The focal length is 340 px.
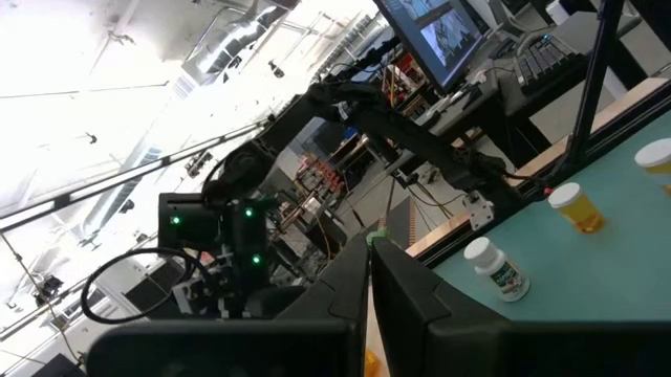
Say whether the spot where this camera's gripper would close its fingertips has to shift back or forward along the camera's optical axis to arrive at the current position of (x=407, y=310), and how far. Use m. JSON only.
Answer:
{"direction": "back", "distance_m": 0.042}

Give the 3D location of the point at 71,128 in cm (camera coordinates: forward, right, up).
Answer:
(300.4, -238.6, 56.8)

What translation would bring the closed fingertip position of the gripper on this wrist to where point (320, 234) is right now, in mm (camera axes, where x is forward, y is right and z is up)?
(3855, -222, -475)

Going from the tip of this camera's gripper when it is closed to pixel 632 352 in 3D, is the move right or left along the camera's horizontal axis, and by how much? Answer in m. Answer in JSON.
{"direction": "right", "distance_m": 0.021}

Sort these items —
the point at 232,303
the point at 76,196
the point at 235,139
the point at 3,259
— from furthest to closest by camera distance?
the point at 235,139, the point at 3,259, the point at 76,196, the point at 232,303

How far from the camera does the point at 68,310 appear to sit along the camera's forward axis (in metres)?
3.75

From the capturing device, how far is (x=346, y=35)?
4.53m

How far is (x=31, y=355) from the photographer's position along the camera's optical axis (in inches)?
137.21

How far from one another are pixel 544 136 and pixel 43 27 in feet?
9.76

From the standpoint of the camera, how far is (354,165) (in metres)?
4.47

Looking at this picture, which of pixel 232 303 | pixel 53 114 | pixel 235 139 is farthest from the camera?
pixel 235 139

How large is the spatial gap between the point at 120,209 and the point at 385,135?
452.3 centimetres

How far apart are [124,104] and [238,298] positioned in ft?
12.15

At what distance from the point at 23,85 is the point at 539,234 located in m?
3.23

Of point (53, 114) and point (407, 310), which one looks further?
point (53, 114)

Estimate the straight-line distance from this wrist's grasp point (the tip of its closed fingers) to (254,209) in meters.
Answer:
0.34

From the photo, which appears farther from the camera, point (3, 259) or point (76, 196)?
point (3, 259)

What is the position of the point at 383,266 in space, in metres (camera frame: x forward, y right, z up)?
(0.084, 0.011, -0.019)

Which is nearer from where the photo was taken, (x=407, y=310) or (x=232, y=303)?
(x=407, y=310)

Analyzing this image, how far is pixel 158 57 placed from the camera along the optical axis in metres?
3.27

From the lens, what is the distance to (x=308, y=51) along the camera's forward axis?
4.50 m

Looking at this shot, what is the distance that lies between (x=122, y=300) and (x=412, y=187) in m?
4.30

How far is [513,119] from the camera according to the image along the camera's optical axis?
99.6cm

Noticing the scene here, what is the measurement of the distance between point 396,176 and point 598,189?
0.77 meters

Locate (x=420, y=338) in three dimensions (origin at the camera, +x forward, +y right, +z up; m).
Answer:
(0.061, 0.015, -0.027)

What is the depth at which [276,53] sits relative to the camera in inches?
174.99

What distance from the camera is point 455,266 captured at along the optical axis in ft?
2.23
